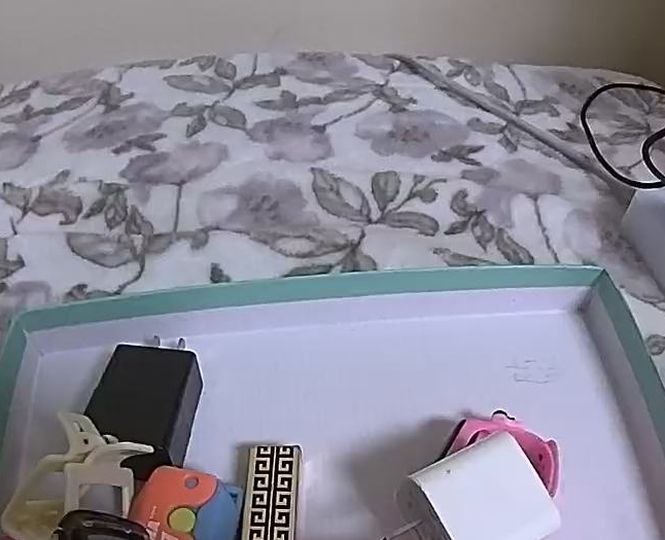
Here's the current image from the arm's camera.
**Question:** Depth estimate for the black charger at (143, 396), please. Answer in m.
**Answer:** 0.244

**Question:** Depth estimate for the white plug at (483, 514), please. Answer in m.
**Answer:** 0.189

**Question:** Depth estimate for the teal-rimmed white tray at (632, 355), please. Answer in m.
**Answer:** 0.272

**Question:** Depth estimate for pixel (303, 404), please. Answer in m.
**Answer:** 0.271

